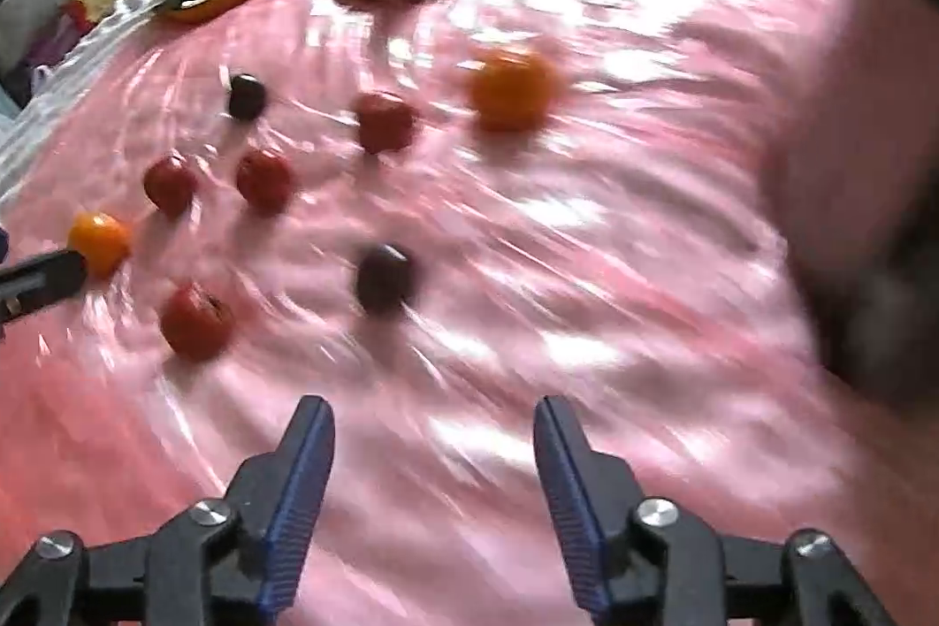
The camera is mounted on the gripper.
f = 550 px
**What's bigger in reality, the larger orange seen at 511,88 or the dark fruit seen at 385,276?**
the larger orange

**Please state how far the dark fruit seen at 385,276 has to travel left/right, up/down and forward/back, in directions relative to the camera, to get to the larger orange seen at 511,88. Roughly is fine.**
right: 6 centimeters, up: 9 centimeters, forward: 4 centimeters

